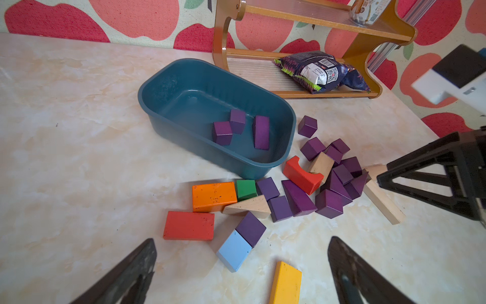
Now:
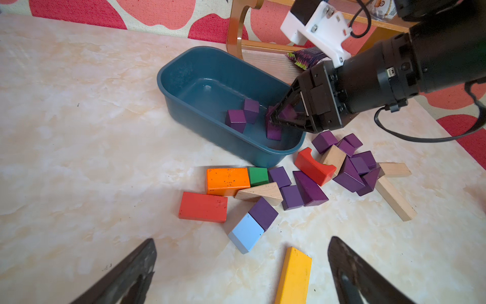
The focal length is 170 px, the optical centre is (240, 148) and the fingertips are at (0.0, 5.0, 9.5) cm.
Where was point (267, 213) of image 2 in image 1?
[254, 228]
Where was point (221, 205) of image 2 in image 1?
[208, 222]
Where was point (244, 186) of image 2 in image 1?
[231, 202]
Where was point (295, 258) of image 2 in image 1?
[285, 273]
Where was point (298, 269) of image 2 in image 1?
[288, 284]
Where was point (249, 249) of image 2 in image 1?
[237, 267]
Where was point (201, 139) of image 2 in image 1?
[187, 153]
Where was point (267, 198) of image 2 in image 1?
[254, 213]
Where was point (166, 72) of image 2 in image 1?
[148, 88]
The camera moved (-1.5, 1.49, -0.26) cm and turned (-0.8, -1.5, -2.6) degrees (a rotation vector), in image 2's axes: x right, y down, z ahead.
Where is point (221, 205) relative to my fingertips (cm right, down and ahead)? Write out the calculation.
Same point in image 1: (208, 222)
Lens distortion: small
Without the rotation = (208, 222) rotated by (0.8, 1.5, 2.6) degrees = (210, 217)
Shift in y = 217 - 205 = 12 px
Pixels from centre = 217 - 148 = 69 px
Depth = (focal length * move down - pixels from centre * move ahead) / shift = (170 * 1.49 - 69 * (-0.26)) / 12 = (253.3 - (-17.94)) / 12 = 271.24 / 12 = 22.6 cm
Right of the camera ~ -2.4 cm
Down from the camera ~ 7.0 cm
From the fingertips = (right, down, depth) - fingertips = (-2.4, 7.0, 22.6) - (0.0, 5.0, 9.5) = (-2.4, 2.0, 13.1) cm
If I closed now, would that point be between the fingertips? no
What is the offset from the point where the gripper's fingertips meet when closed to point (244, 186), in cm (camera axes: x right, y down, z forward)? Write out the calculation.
Same point in image 1: (231, 202)
Lens distortion: small, but non-square pixels can throw off triangulation
Depth ~ 23.4 cm
Right of the camera ~ 0.6 cm
Down from the camera ~ 4.9 cm
From the fingertips = (right, down, depth) - fingertips = (0.6, 4.9, 23.4) - (0.0, 5.0, 9.5) = (0.6, -0.1, 13.9) cm
If I closed now, would that point be between the fingertips? no
